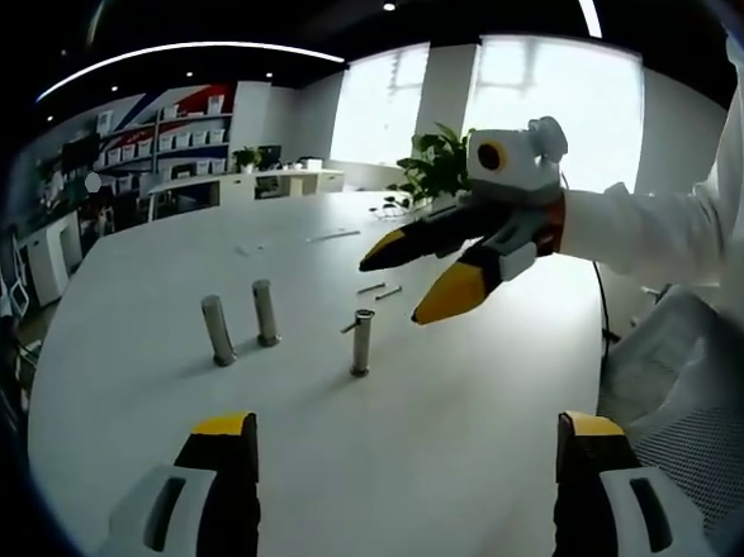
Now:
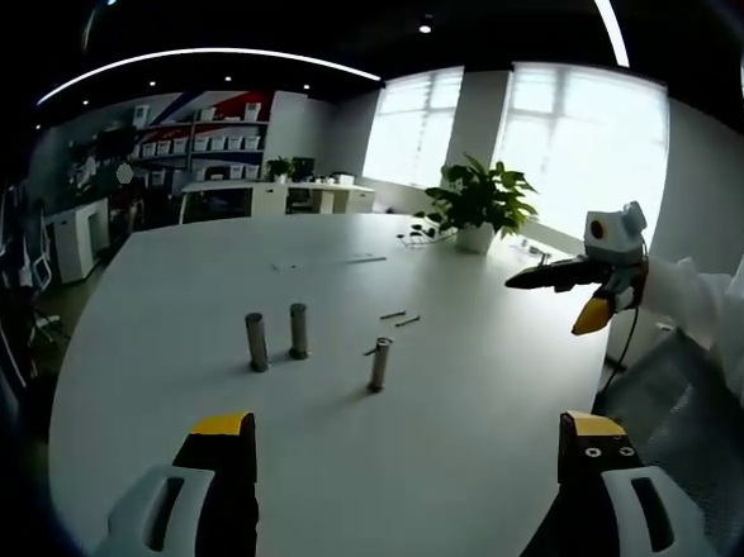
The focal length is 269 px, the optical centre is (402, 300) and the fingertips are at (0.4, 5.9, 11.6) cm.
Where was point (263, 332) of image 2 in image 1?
[223, 319]
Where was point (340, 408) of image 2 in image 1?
[322, 397]
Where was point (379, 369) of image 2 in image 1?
[362, 347]
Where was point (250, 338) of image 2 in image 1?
[209, 327]
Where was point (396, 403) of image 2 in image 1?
[385, 386]
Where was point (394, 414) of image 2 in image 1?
[385, 399]
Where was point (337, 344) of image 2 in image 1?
[312, 325]
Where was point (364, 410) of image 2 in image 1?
[349, 397]
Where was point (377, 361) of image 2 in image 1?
[358, 339]
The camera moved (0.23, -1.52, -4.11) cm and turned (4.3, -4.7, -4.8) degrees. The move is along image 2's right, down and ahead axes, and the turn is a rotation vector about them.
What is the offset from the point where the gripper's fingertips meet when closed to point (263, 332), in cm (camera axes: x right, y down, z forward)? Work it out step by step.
In image 1: (223, 319)
Lens distortion: too large to triangulate
Depth ≈ 25.3 cm
Right of the camera ≈ -14.5 cm
Down from the camera ≈ 3.4 cm
From the fingertips = (right, down, depth) - fingertips = (-14.5, 3.4, 25.3) - (0.4, 5.9, 11.6) = (-14.9, -2.5, 13.7) cm
Is that point where the fingertips would close? no
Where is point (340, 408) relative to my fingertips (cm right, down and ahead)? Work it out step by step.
In image 1: (322, 397)
Lens distortion: small
With the camera's turn undone = (322, 397) rotated by (-4.3, 4.7, 4.8) degrees = (335, 412)
Disparity in x = 335 - 340 = -5 px, too small to triangulate
Depth ≈ 24.6 cm
Right of the camera ≈ -6.1 cm
Down from the camera ≈ 10.7 cm
From the fingertips = (right, down, depth) - fingertips = (-6.1, 10.7, 24.6) - (0.4, 5.9, 11.6) = (-6.5, 4.8, 13.0) cm
Is that point where the fingertips would close? no
